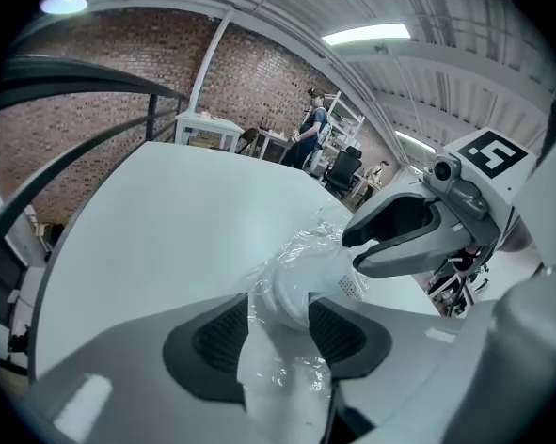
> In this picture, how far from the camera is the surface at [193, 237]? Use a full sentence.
The surface at [193, 237] sits 15.4 cm from the camera.
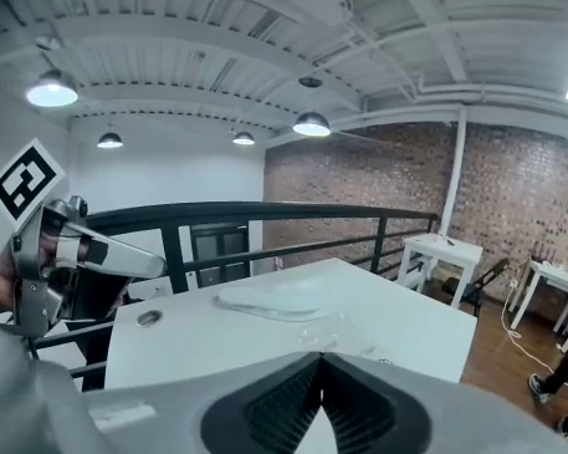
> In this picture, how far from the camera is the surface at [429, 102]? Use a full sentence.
The surface at [429, 102] sits 201.4 cm from the camera.
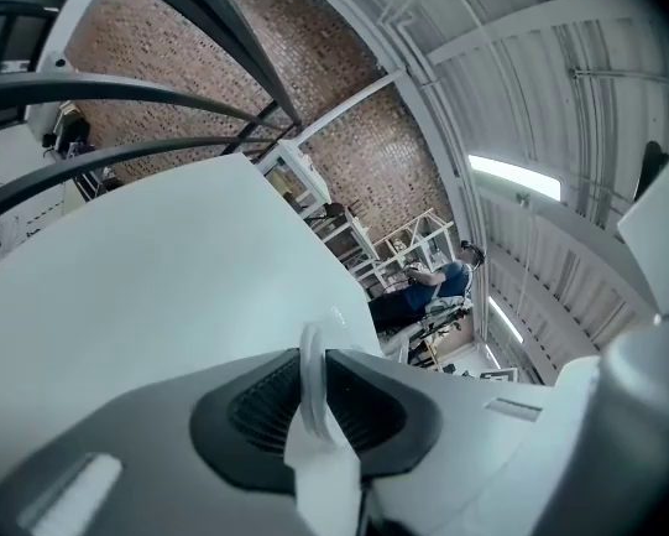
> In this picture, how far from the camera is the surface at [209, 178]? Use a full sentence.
The surface at [209, 178] sits 23.8 cm from the camera.
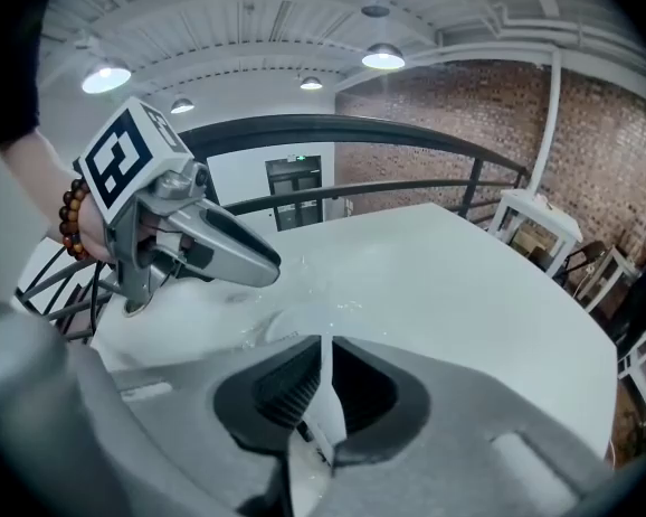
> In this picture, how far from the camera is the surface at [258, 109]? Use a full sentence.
The surface at [258, 109] sits 351.9 cm from the camera.
